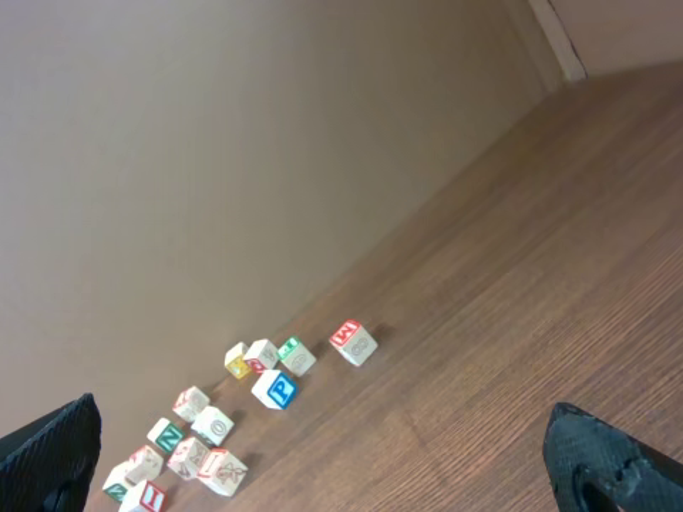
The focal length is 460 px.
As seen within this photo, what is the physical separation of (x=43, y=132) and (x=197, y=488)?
0.424m

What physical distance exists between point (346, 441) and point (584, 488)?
12.80 inches

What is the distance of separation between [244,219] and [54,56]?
27.7 centimetres

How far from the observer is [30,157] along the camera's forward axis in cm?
50.4

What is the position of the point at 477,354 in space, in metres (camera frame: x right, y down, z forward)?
(0.108, 0.079, 0.371)

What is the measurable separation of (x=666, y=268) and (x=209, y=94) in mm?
488

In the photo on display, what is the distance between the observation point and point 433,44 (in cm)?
62.1

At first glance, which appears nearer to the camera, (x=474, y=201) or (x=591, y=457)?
(x=591, y=457)

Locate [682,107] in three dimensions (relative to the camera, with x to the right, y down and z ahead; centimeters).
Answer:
(33.0, -14.4, 45.6)

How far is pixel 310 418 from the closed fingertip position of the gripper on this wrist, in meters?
0.369

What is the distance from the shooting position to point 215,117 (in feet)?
1.829

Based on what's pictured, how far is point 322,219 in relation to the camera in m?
0.631

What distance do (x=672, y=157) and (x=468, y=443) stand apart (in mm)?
307

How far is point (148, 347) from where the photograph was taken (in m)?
0.599

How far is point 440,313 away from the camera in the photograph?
1.453 feet

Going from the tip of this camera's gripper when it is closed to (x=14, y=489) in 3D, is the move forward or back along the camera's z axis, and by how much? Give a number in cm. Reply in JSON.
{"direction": "back", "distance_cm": 2.7}

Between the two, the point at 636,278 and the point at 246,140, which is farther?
the point at 246,140

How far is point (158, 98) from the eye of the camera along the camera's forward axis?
1.749 ft

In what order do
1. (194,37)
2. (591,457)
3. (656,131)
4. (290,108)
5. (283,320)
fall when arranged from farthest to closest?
(283,320)
(290,108)
(194,37)
(656,131)
(591,457)

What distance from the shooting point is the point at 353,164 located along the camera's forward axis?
62.6 centimetres

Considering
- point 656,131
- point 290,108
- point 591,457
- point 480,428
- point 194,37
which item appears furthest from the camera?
point 290,108

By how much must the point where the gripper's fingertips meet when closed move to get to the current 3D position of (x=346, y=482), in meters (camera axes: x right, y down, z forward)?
(0.008, 0.138, 0.256)

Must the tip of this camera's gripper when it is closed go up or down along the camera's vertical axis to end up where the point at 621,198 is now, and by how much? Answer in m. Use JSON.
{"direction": "up", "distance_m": 0.085}

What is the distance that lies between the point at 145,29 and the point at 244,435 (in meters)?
0.468

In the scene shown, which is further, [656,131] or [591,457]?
[656,131]

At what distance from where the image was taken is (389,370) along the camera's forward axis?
1.389 feet

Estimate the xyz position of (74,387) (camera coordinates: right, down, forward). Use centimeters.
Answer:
(-34.6, 17.1, 58.1)
